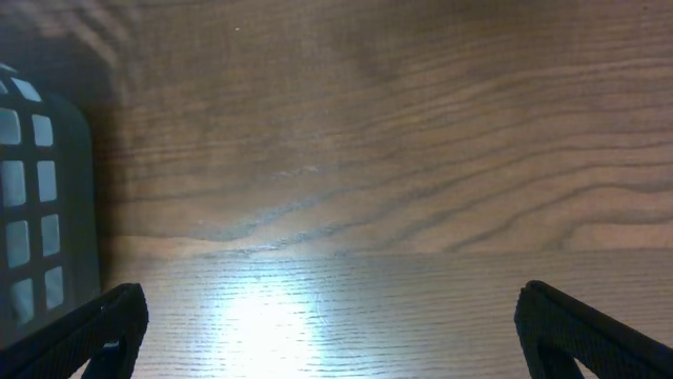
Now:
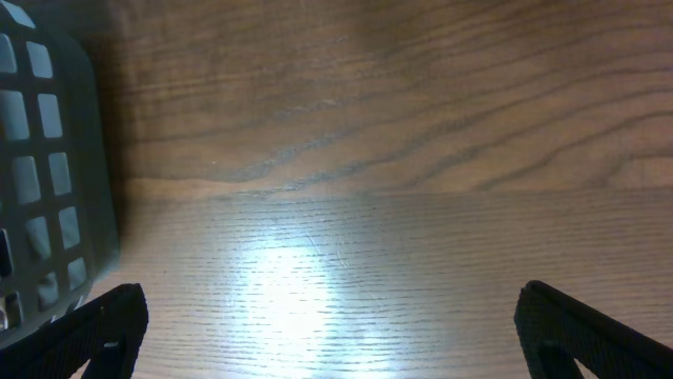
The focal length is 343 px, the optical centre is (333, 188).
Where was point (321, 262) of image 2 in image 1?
[301, 319]
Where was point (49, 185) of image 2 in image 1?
[39, 247]
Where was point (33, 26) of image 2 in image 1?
[39, 100]
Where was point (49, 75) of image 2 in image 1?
[50, 143]
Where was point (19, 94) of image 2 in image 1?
[20, 162]
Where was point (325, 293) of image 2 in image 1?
[305, 350]
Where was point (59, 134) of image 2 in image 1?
[53, 197]
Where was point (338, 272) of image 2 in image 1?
[317, 329]
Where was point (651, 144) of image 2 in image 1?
[597, 211]
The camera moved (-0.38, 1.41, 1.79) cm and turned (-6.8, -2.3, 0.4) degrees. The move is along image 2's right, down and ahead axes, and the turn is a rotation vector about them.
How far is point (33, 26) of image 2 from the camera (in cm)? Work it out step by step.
Match in image 1: (39, 100)
Lens distortion: small
Without the rotation = (39, 100) rotated by (6.8, 2.3, -0.4) degrees = (51, 61)
Parallax in y = 61 - 26 = 35 px
Pixels from centre = 61 - 188 = -127 px
Depth = (focal length * move down - pixels from centre * move ahead) / parallax = (343 * 1.41 - (-127) * 1.79) / 35 = (483.63 - (-227.33)) / 35 = 710.96 / 35 = 20.3 cm
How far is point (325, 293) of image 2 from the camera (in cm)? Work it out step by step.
Match in image 1: (305, 350)
Lens distortion: small
Without the rotation = (305, 350) rotated by (6.8, 2.3, -0.4) degrees = (321, 302)
Parallax in y = 302 - 293 = 9 px, too small to triangulate
Depth by eye ~ 25.7 cm
